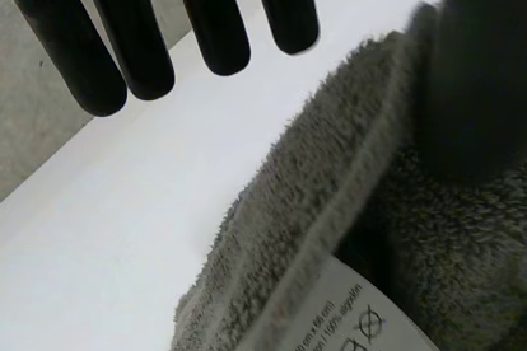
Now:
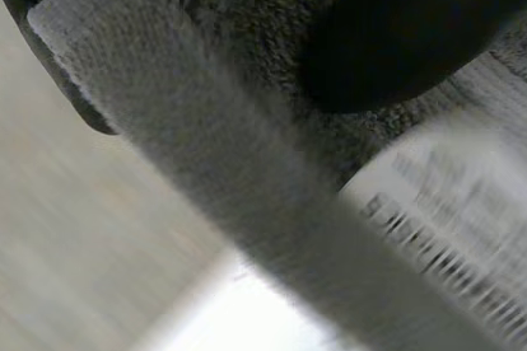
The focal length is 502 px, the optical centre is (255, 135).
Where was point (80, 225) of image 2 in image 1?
out of view
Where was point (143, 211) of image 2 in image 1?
out of view
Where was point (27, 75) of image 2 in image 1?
out of view
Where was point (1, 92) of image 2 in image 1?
out of view
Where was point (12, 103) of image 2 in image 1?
out of view
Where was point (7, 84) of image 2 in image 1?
out of view
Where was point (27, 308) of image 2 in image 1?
out of view
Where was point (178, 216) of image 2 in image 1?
out of view
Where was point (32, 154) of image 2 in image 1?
out of view
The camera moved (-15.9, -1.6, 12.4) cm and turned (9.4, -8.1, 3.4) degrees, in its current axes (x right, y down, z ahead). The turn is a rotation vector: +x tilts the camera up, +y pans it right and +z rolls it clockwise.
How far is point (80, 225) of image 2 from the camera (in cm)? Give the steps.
Match in image 1: out of view, so can't triangulate
Depth by eye ≈ 52.5 cm
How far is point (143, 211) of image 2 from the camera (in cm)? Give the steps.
Match in image 1: out of view, so can't triangulate
Depth by eye ≈ 54.2 cm
